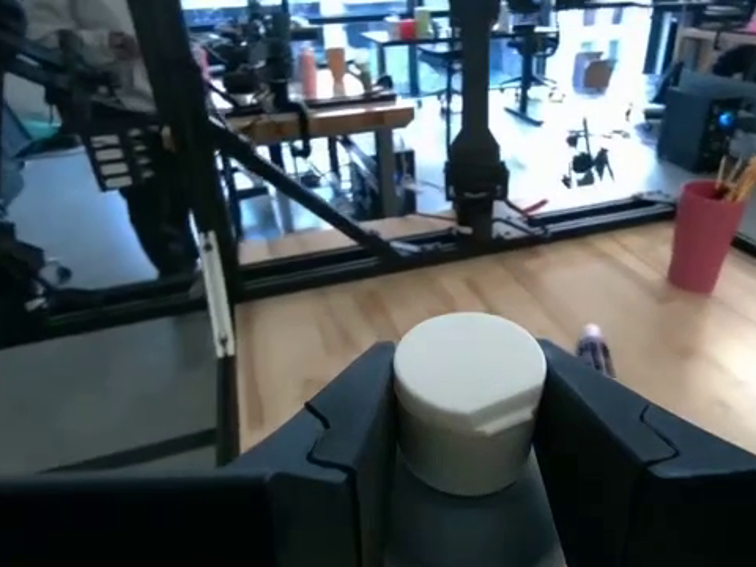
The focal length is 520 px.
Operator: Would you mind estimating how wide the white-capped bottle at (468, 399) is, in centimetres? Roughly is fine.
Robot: Around 2 cm
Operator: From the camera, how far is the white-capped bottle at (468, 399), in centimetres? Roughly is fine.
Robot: Around 8 cm
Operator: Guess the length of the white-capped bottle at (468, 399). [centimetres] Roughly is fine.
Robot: Around 3 cm
